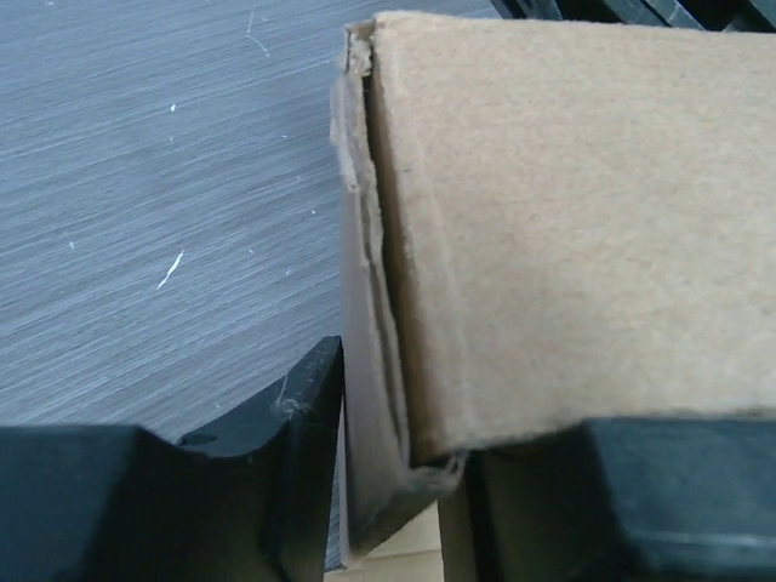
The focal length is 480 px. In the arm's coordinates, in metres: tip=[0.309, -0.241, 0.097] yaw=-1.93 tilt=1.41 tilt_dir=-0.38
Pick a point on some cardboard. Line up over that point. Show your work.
Cardboard: pixel (559, 203)
Spot straight below the gripper: (381, 347)
Offset right in the picture ≈ 0.009 m
Offset up in the picture ≈ -0.025 m (measured parallel to the ground, though from here the point appears above the landing spot)
Picture right, in the arm's axes = (cos(yaw), sin(yaw)) = (cos(-1.93), sin(-1.93)) = (-0.352, -0.936)
Picture up, in the arm's axes = (-sin(yaw), cos(yaw)) = (0.936, -0.352)
Move = offset right × picture right + offset up × picture up = 0.009 × (-0.352, -0.936) + (-0.025) × (0.936, -0.352) = (-0.027, 0.000) m
Goal = tip + move = (0.309, -0.241) + (-0.027, 0.000) = (0.282, -0.241) m
Distance to move = √((-0.027)² + 0.000²) = 0.027 m
Lined up before moving (within 0.02 m)? 0.027 ≥ 0.02, so no
